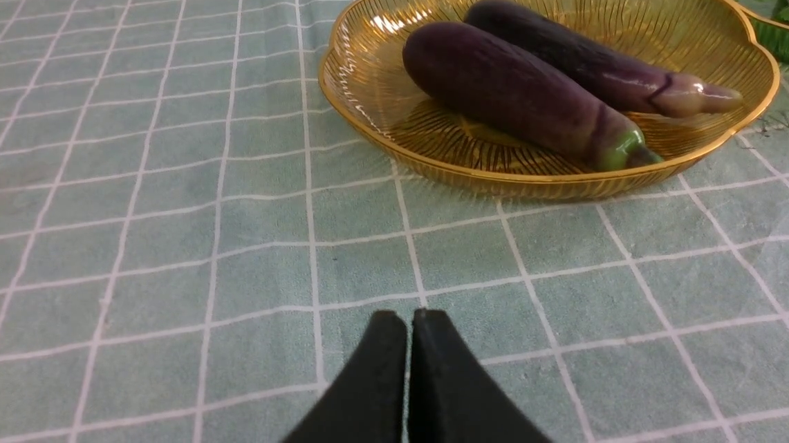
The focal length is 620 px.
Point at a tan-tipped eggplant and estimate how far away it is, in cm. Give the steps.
Pixel: (586, 59)
Edge pixels: (465, 16), (709, 113)
Span in the image = sqrt((709 - 465)^2 + (113 - 16)^2) = 263 px
Actual span: about 15.2 cm
Depth = focal length * actual span / span in the image = 620 * 15.2 / 263 = 35.8 cm
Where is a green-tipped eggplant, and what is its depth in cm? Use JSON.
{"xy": [516, 95], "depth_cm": 33.3}
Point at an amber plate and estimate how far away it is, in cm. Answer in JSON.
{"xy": [745, 21], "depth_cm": 36.1}
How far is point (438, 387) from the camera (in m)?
0.09
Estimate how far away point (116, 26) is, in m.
0.50
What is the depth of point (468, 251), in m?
0.29
